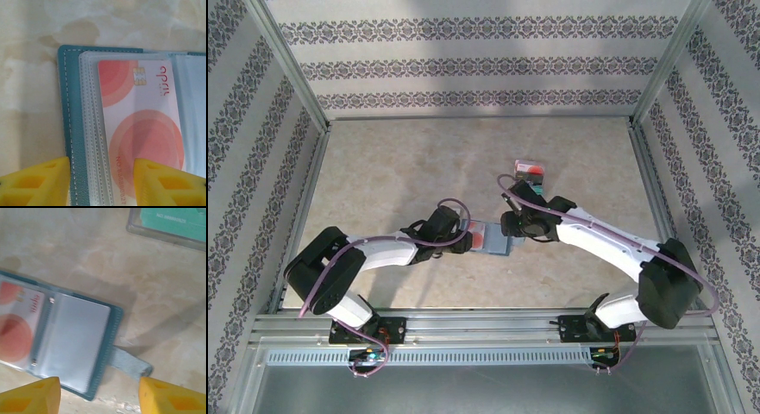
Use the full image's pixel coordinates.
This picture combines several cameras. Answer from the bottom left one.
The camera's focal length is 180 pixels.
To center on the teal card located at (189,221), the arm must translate right.
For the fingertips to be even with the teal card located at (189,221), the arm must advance 11cm.
